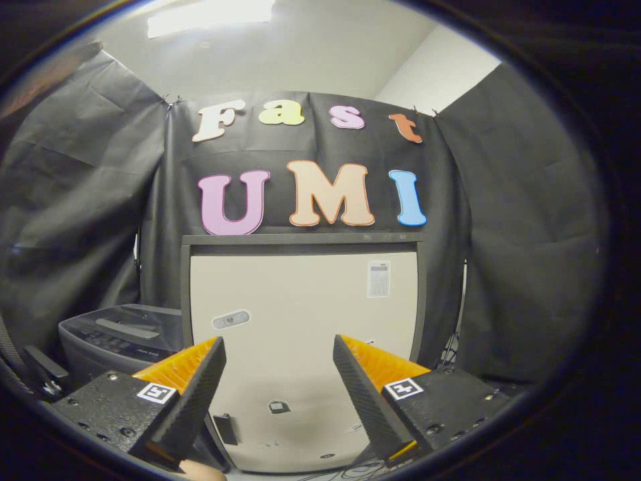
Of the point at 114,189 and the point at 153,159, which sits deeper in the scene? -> The point at 153,159.
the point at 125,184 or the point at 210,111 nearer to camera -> The point at 125,184.
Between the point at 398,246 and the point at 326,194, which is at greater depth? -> The point at 326,194.
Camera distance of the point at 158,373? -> 6.3cm.
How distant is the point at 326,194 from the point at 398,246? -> 36.9cm.
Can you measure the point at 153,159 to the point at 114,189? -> 17.1cm.
